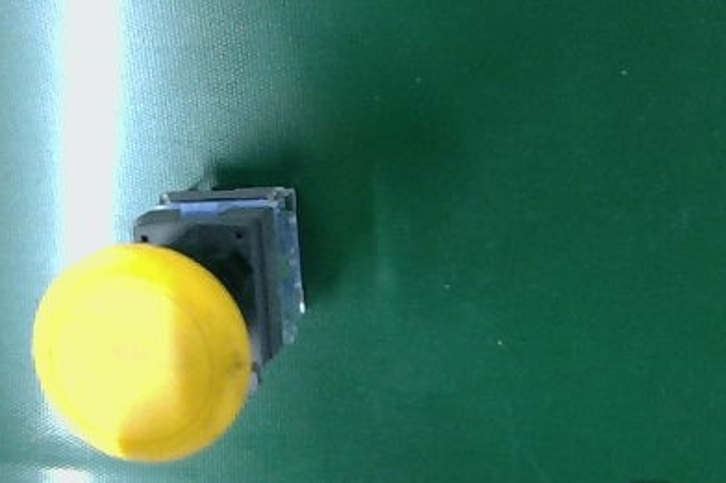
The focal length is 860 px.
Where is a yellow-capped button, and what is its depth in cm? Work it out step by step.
Position in the image: (143, 358)
Edges: (34, 352), (249, 352)
Size in the image = 249 - 34 = 215 px
Physical size: about 4.1 cm
Depth = focal length * physical size / size in the image = 860 * 4.1 / 215 = 16.4 cm
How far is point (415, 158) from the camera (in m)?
0.20
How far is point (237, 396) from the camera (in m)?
0.15
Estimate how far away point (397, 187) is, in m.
0.20
